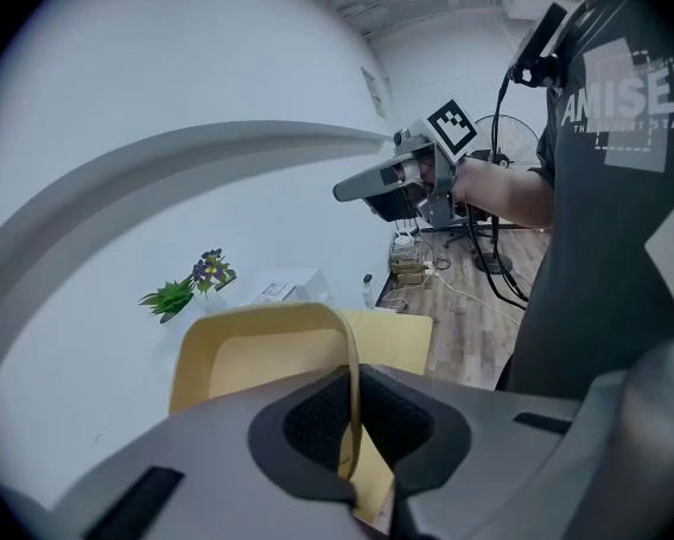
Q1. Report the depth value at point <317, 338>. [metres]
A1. Close to 0.148 m.

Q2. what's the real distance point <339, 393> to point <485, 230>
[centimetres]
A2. I get 293.3 cm.

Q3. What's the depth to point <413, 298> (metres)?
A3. Point <413, 298> sits about 1.614 m away.

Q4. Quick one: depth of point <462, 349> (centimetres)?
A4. It's roughly 101.5 cm from the lens.

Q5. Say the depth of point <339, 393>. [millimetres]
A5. The depth is 88 mm.

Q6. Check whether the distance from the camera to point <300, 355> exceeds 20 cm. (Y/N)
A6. N

